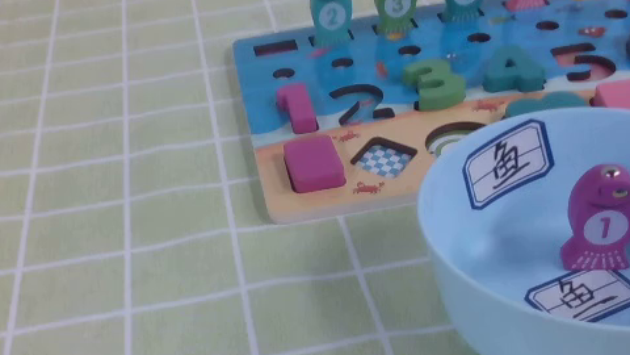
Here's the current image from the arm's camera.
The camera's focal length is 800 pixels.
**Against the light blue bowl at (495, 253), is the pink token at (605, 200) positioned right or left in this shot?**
right

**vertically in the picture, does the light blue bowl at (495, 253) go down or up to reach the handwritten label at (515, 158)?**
up

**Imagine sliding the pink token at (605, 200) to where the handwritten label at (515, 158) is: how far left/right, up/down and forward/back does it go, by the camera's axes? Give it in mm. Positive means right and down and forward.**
(-23, -19, 28)

